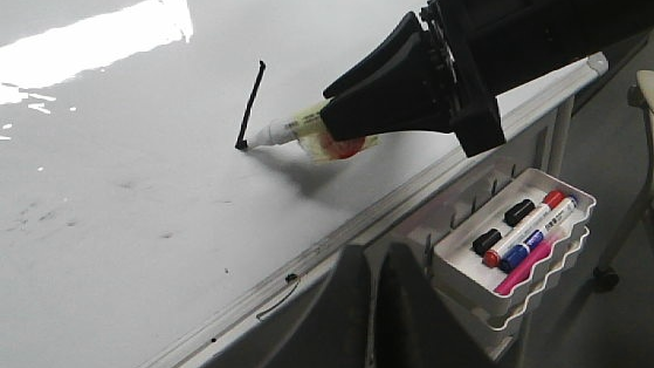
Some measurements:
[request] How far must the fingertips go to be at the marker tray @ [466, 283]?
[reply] 446 mm
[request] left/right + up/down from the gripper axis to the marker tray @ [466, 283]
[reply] right by 90 mm / down by 257 mm
